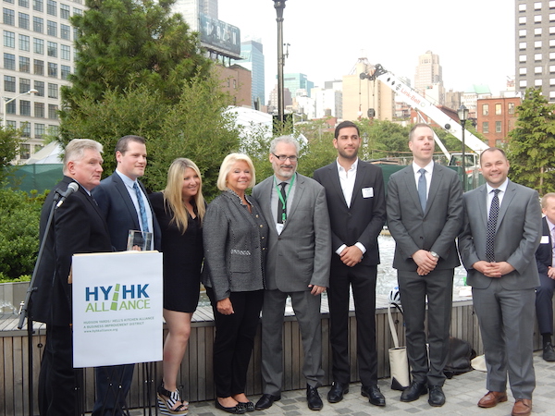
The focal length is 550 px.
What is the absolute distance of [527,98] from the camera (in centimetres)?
4028

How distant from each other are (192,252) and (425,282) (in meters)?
1.97

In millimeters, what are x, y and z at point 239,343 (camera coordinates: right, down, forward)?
(-314, 1107, 4465)

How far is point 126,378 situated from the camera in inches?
149

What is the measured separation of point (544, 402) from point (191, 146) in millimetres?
8278

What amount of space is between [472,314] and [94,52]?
1202 centimetres

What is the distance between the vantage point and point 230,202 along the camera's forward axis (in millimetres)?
4340

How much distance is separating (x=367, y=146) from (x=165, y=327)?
1393cm

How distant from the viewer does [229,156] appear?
14.6ft

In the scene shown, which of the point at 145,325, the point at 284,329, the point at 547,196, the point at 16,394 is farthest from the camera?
the point at 547,196

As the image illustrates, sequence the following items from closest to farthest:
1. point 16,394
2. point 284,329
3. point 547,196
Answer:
1. point 16,394
2. point 284,329
3. point 547,196

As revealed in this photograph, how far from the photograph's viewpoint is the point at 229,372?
175 inches

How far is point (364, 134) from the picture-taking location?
16672 mm

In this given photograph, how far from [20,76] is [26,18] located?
26.9 feet

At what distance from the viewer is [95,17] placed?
14.2 m

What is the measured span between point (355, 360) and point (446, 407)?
95 cm

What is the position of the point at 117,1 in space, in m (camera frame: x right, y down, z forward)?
(-4.16, -5.36, 14.18)

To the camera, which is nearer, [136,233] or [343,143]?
[136,233]

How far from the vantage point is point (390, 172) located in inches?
968

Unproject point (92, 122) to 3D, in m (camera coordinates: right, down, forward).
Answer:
(-4.01, -1.86, 11.88)

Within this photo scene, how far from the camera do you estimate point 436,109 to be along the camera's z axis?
98.6 feet

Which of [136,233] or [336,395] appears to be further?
[336,395]

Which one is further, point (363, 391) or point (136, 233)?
point (363, 391)
